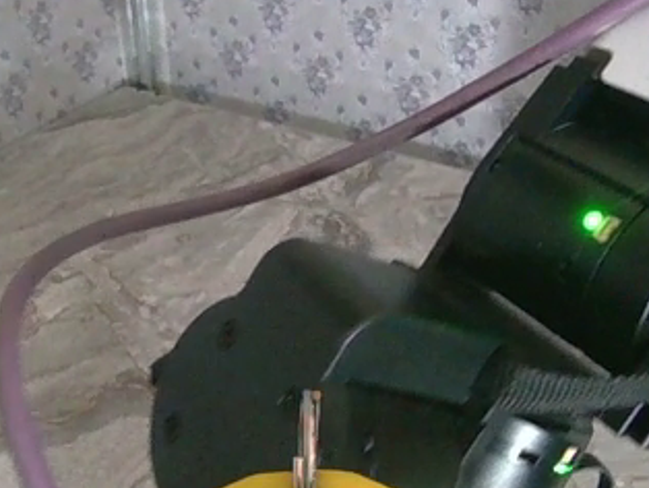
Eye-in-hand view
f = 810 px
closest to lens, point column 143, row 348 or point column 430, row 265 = point column 430, row 265
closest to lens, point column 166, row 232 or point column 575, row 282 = point column 575, row 282
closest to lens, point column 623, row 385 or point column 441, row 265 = point column 623, row 385
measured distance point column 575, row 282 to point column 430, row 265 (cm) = 5.4
